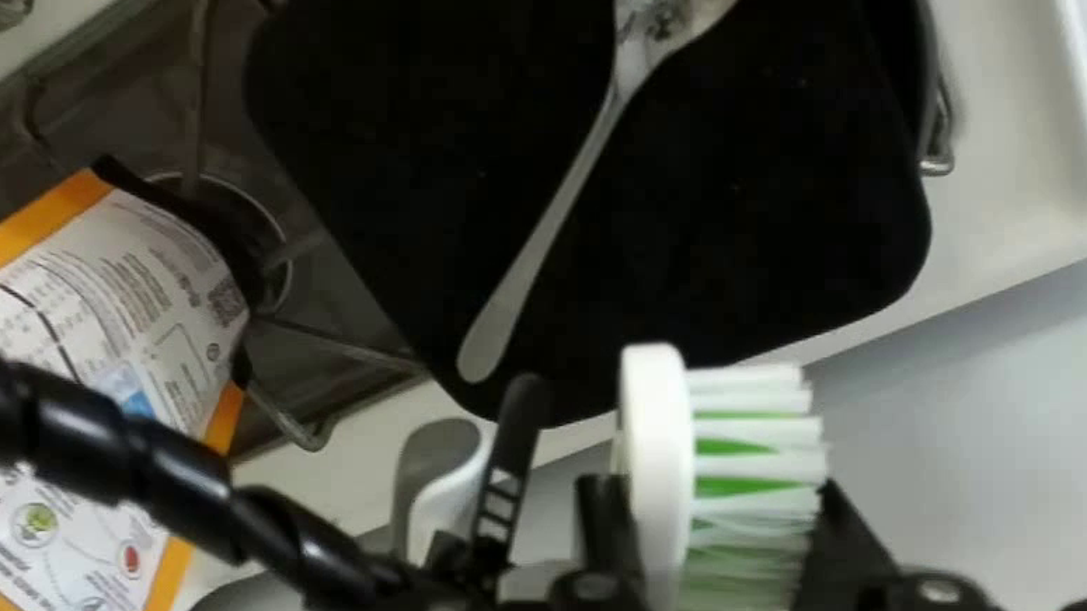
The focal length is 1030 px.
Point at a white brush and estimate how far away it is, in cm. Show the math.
Position in the image: (718, 430)
Edge pixels: (631, 504), (815, 518)
Span in the image = √((815 − 631)² + (518 − 504)²) = 185 px
Physical span ≈ 2.8 cm
Distance from the camera = focal length × physical span ÷ span in the image = 1030 × 2.8 ÷ 185 = 15.6 cm
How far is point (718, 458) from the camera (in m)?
0.157
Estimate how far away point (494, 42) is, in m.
0.296
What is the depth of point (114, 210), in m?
0.407
